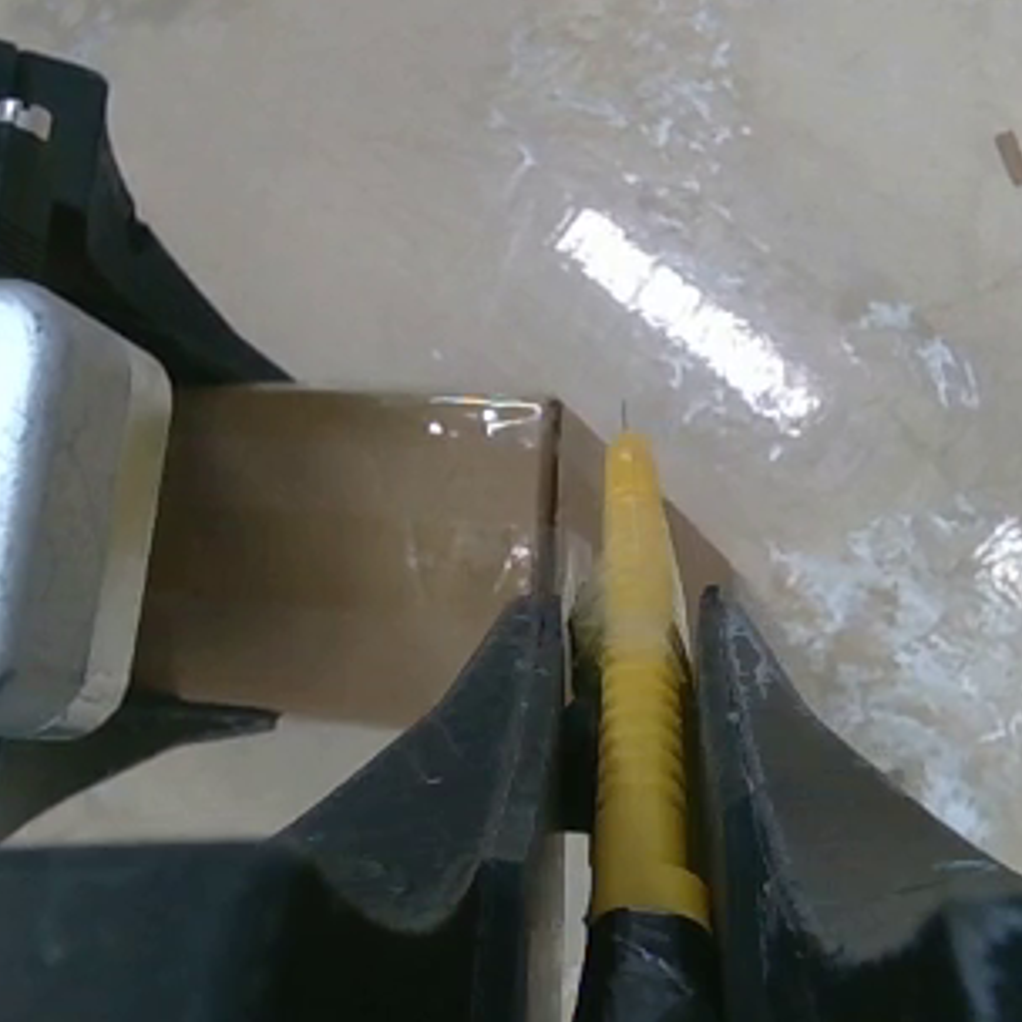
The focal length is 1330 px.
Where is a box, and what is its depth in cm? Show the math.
Pixel: (354, 553)
Endpoints: (361, 720), (378, 394)
Size in the image = √((378 − 361)² + (720 − 394)²) = 326 px
Physical size ≈ 6.0 cm
Distance from the camera = focal length × physical size / size in the image = 1330 × 6.0 / 326 = 24.5 cm
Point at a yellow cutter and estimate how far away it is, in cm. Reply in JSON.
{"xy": [643, 687], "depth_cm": 12.3}
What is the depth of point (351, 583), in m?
0.243
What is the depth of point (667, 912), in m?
0.097
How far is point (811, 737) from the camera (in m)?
0.103
